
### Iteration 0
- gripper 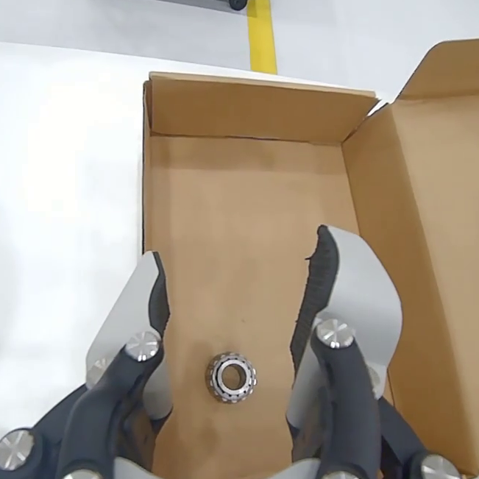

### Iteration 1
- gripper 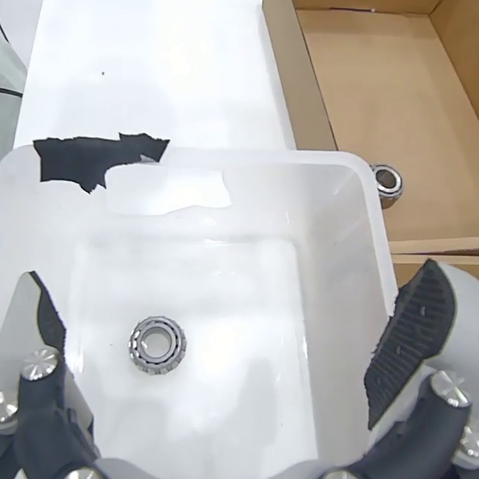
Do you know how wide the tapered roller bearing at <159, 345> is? Probably around 3.7 cm.
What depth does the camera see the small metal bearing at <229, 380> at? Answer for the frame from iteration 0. Close to 27.3 cm.
